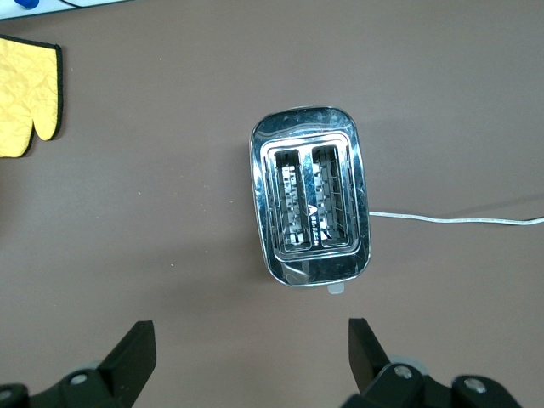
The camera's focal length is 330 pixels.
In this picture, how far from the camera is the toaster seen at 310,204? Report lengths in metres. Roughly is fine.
0.45m
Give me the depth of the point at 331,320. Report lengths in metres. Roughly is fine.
0.65m
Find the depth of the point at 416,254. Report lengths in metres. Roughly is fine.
0.63m
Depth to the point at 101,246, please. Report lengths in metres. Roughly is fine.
0.65m
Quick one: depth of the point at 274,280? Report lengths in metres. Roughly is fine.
0.65m
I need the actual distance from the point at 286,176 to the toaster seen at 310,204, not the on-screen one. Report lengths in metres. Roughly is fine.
0.12m
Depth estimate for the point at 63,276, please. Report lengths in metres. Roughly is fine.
0.66m
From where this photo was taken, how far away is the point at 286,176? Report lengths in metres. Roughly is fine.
0.56m
